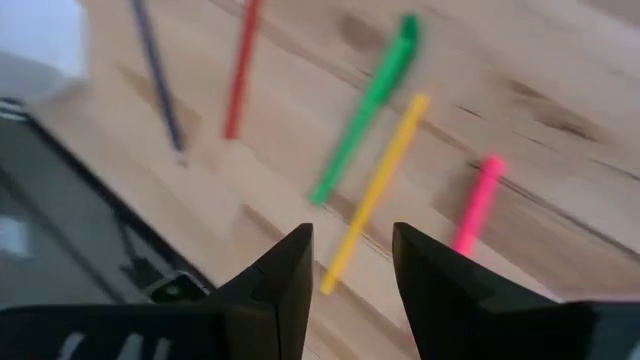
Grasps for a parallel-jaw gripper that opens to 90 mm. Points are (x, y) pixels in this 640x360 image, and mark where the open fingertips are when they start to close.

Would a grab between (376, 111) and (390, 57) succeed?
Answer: No

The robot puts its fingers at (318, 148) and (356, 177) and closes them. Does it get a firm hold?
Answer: No

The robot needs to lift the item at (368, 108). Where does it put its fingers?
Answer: [[357, 84], [398, 107]]

